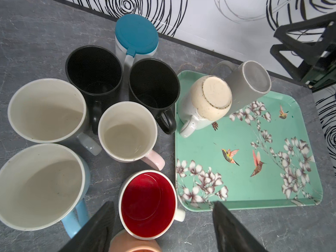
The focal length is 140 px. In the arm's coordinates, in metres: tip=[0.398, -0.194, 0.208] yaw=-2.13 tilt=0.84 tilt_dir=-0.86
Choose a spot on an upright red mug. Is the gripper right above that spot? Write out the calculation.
Upright red mug: at (148, 204)
Going straight down, the gripper lands at: (129, 187)
Offset right in the image ≈ 0.037 m
Offset up in the image ≈ -0.027 m
Image right, in the arm's axes = (cos(yaw), sin(yaw)) = (cos(-2.13), sin(-2.13)) = (-0.531, -0.848)
Image up, in the arm's axes = (-sin(yaw), cos(yaw)) = (0.848, -0.531)
Move = offset right * image right + offset up * image up = 0.037 * (-0.531, -0.848) + (-0.027) * (0.848, -0.531) = (-0.043, -0.017) m
New position = tip + move = (0.398, -0.194) + (-0.043, -0.017) = (0.355, -0.211) m
Distance to move = sqrt((-0.043)^2 + (-0.017)^2) = 0.046 m
Lined up (within 0.02 m)? 0.046 >= 0.02, so no
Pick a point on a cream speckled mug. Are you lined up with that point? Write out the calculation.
Cream speckled mug: at (210, 98)
Going straight down, the gripper lands at: (129, 187)
Offset right in the image ≈ 0.130 m
Offset up in the image ≈ 0.149 m
Image right, in the arm's axes = (cos(yaw), sin(yaw)) = (cos(-2.13), sin(-2.13)) = (-0.531, -0.848)
Image up, in the arm's axes = (-sin(yaw), cos(yaw)) = (0.848, -0.531)
Move = offset right * image right + offset up * image up = 0.130 * (-0.531, -0.848) + 0.149 * (0.848, -0.531) = (0.057, -0.189) m
New position = tip + move = (0.398, -0.194) + (0.057, -0.189) = (0.455, -0.383) m
Distance to move = sqrt(0.057^2 + (-0.189)^2) = 0.197 m
Lined up (within 0.02 m)? 0.197 >= 0.02, so no
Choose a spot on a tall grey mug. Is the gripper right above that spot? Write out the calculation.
Tall grey mug: at (247, 83)
Going straight down, the gripper lands at: (129, 187)
Offset right in the image ≈ 0.202 m
Offset up in the image ≈ 0.180 m
Image right, in the arm's axes = (cos(yaw), sin(yaw)) = (cos(-2.13), sin(-2.13)) = (-0.531, -0.848)
Image up, in the arm's axes = (-sin(yaw), cos(yaw)) = (0.848, -0.531)
Move = offset right * image right + offset up * image up = 0.202 * (-0.531, -0.848) + 0.180 * (0.848, -0.531) = (0.045, -0.267) m
New position = tip + move = (0.398, -0.194) + (0.045, -0.267) = (0.443, -0.461) m
Distance to move = sqrt(0.045^2 + (-0.267)^2) = 0.271 m
Lined up (within 0.02 m)? 0.271 >= 0.02, so no
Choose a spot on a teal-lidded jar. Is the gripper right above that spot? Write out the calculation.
Teal-lidded jar: at (136, 34)
Going straight down, the gripper lands at: (129, 187)
Offset right in the image ≈ -0.013 m, after correcting for the viewing angle (in raw pixels, the point is right of the landing spot)
Offset up in the image ≈ 0.260 m
Image right, in the arm's axes = (cos(yaw), sin(yaw)) = (cos(-2.13), sin(-2.13)) = (-0.531, -0.848)
Image up, in the arm's axes = (-sin(yaw), cos(yaw)) = (0.848, -0.531)
Move = offset right * image right + offset up * image up = -0.013 * (-0.531, -0.848) + 0.260 * (0.848, -0.531) = (0.227, -0.127) m
New position = tip + move = (0.398, -0.194) + (0.227, -0.127) = (0.625, -0.321) m
Distance to move = sqrt(0.227^2 + (-0.127)^2) = 0.260 m
Lined up (within 0.02 m)? 0.260 >= 0.02, so no
